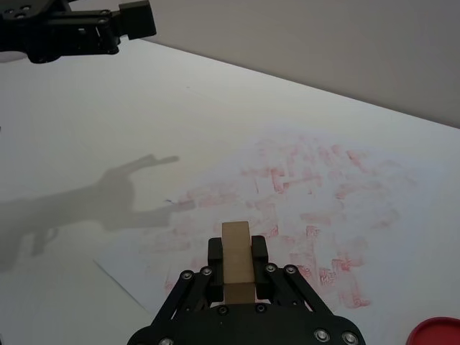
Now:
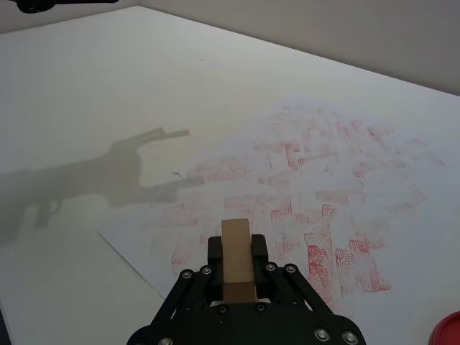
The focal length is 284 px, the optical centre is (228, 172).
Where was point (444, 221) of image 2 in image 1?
[418, 238]
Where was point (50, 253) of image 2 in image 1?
[47, 281]
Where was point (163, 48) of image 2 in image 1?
[154, 78]
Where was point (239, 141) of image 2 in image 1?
[228, 167]
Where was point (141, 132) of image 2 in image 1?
[134, 160]
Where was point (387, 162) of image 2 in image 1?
[365, 184]
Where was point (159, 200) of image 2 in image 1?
[153, 226]
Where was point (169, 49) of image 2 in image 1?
[159, 78]
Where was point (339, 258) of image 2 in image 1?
[323, 277]
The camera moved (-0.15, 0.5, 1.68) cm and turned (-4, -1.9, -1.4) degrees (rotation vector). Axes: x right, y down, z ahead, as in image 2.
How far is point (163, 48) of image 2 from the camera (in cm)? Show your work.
Match in image 1: (154, 78)
Lens distortion: small
With the camera's turn undone = (154, 78) rotated by (4, 1.9, 1.4) degrees = (165, 55)
Parallax in y = 55 − 48 = 7 px, too small to triangulate
Depth ≈ 51.8 cm
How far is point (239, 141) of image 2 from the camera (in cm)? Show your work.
Match in image 1: (228, 167)
Lens distortion: small
With the camera's turn undone = (228, 167) rotated by (4, 1.9, 1.4) degrees = (238, 147)
Parallax in y = 147 − 141 = 6 px, too small to triangulate
Depth ≈ 30.3 cm
